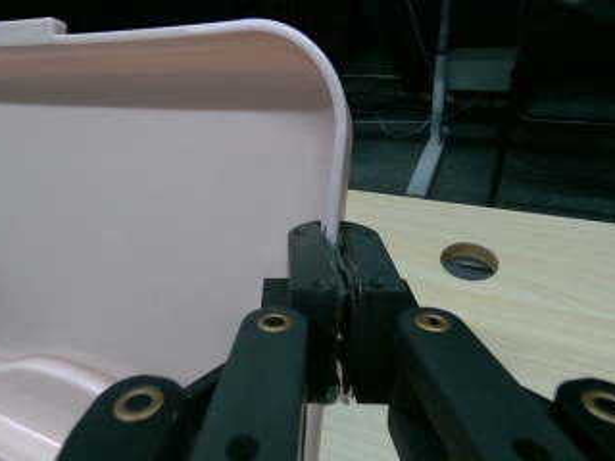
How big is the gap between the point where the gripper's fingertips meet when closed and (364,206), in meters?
0.357

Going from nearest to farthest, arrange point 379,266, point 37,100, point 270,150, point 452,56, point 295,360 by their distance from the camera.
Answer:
point 295,360 < point 379,266 < point 270,150 < point 37,100 < point 452,56

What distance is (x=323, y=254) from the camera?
90 millimetres

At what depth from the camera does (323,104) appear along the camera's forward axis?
0.385 feet

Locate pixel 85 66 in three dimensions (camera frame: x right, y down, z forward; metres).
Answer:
(-0.087, -0.064, 0.159)

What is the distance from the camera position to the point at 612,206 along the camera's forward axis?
1.335 meters

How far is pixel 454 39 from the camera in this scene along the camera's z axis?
58.36 inches

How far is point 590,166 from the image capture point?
1.495 meters

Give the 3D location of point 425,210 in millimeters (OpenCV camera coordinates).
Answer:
(125, -21, 448)

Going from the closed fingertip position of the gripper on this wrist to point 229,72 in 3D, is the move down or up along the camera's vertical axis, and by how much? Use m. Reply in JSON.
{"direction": "up", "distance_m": 0.058}

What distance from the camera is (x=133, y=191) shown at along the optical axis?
0.534ft

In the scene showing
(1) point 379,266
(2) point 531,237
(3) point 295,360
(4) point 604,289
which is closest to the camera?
(3) point 295,360

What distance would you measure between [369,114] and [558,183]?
35.48 inches

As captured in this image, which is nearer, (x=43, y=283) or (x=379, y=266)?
(x=379, y=266)

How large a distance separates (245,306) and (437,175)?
153.8cm

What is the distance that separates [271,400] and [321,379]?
0.027 metres

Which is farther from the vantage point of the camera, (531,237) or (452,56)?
(452,56)

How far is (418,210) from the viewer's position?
44.9 centimetres

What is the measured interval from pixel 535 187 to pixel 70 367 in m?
1.557

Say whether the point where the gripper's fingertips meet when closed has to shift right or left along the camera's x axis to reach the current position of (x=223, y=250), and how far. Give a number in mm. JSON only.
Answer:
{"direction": "left", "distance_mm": 34}

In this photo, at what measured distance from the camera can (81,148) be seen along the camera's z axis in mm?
170

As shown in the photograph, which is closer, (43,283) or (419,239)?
(43,283)

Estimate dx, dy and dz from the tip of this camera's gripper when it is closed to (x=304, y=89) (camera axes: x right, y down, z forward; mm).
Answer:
(-6, -49, 6)

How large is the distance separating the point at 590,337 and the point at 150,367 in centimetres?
31.2

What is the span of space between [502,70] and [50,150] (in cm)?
154.9

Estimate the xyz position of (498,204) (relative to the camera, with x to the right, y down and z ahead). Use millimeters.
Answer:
(630, -86, 1397)

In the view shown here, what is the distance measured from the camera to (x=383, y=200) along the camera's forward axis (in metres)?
0.467
